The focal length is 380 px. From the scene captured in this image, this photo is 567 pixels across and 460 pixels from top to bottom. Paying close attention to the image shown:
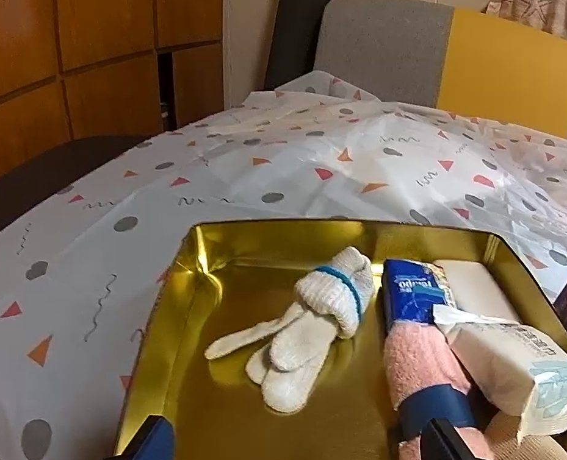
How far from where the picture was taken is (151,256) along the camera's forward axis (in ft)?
1.19

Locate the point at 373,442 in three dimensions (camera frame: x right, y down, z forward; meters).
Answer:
(0.054, 0.124, 0.190)

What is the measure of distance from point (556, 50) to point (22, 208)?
1.26 meters

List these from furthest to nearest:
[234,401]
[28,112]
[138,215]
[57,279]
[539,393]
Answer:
1. [28,112]
2. [138,215]
3. [57,279]
4. [234,401]
5. [539,393]

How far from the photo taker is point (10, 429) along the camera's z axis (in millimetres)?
190

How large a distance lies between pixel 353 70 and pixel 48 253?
3.072ft

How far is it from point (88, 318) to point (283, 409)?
0.618ft

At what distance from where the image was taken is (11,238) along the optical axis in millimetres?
419

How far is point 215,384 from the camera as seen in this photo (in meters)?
0.23

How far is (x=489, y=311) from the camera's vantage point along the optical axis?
26.2 centimetres

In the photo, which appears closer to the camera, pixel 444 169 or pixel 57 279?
pixel 57 279

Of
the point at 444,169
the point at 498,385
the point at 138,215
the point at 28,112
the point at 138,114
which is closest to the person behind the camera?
the point at 498,385

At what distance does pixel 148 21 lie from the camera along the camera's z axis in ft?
3.44

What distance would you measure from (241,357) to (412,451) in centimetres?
13.3

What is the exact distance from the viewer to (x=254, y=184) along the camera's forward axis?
484 mm

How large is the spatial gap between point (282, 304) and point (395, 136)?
0.42m

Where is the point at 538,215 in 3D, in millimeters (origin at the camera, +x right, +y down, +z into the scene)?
(397, -45, 495)

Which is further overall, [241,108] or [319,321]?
[241,108]

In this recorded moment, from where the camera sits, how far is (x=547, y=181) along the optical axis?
652 mm

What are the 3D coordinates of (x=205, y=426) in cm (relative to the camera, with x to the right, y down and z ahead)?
(-4.9, 11.7, 20.1)

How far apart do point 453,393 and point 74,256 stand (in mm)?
384

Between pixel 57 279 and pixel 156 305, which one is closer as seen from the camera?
pixel 156 305

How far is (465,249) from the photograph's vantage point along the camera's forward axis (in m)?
0.32
